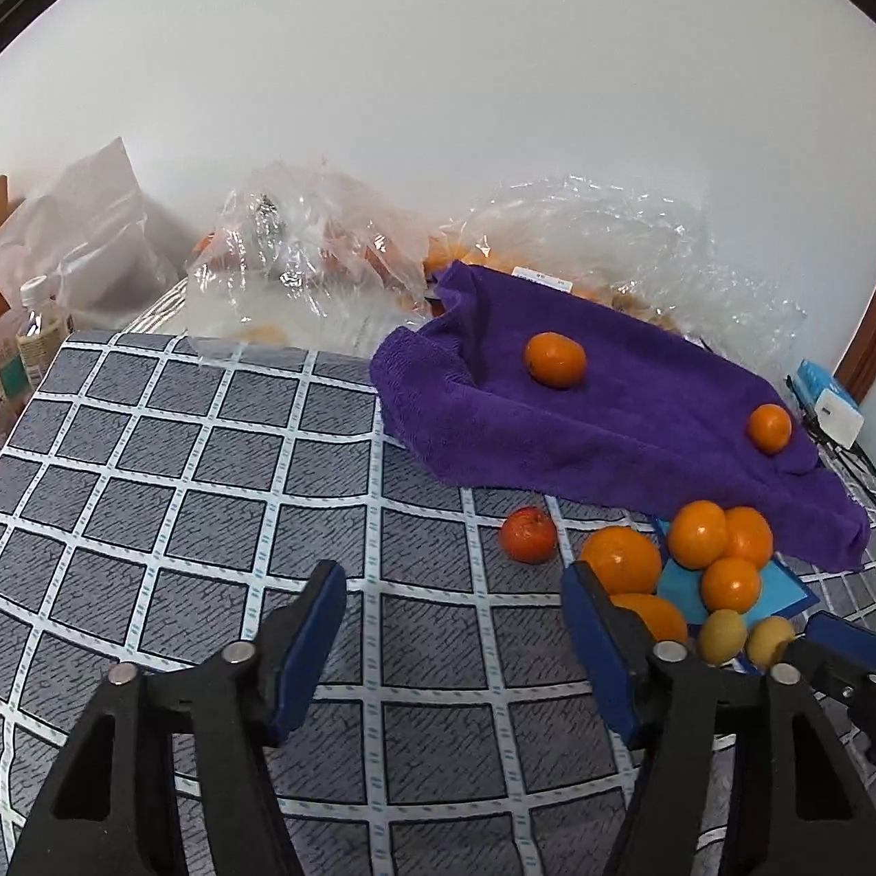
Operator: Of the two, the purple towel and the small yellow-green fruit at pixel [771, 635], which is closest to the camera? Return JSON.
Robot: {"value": "small yellow-green fruit"}
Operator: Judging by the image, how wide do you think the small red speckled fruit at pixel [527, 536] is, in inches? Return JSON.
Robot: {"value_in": 0.9}
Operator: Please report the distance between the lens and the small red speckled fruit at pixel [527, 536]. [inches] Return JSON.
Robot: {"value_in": 6.5}
